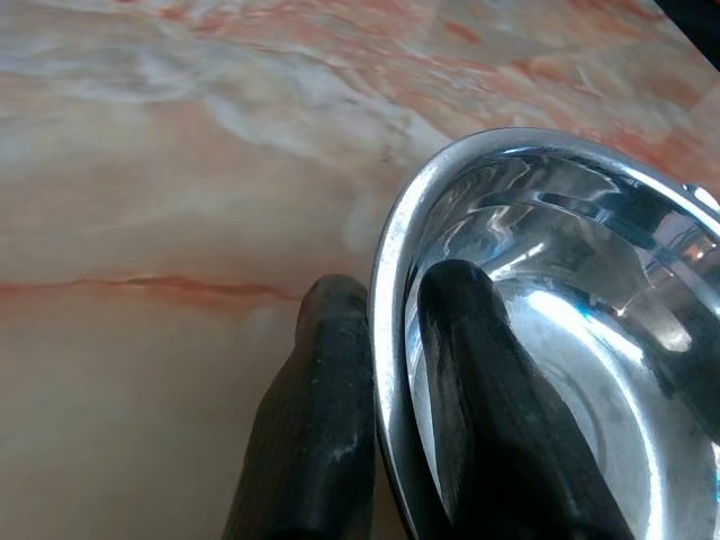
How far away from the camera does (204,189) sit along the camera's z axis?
0.16 m

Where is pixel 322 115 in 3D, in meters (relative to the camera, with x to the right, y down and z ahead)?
(-0.018, -0.069, 0.203)

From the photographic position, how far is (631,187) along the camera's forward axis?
5.61 inches

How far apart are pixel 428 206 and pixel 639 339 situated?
0.11m

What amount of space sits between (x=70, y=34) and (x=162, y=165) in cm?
8.6

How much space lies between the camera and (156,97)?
181mm

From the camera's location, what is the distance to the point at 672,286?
0.15 m

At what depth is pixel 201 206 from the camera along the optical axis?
15.5 cm

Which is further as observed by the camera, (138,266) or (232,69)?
(232,69)

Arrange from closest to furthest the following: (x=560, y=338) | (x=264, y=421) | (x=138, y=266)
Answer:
(x=264, y=421) < (x=138, y=266) < (x=560, y=338)

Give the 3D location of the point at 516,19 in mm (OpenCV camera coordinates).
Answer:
(118, -189, 340)

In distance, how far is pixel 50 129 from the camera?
15.7cm

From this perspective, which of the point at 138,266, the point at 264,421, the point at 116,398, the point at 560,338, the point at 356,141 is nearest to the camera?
the point at 264,421

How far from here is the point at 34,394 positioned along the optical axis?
0.11m

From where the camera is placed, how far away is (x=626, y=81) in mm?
327

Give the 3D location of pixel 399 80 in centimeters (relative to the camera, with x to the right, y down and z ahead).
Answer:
(2.0, -10.0, 23.9)

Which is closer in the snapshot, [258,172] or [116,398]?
[116,398]

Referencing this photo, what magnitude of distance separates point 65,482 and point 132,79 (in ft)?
0.50

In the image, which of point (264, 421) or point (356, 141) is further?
point (356, 141)

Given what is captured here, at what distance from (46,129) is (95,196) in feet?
0.12

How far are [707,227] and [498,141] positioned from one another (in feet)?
0.26

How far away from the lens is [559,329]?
160 millimetres

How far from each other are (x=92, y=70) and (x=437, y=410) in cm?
19.0
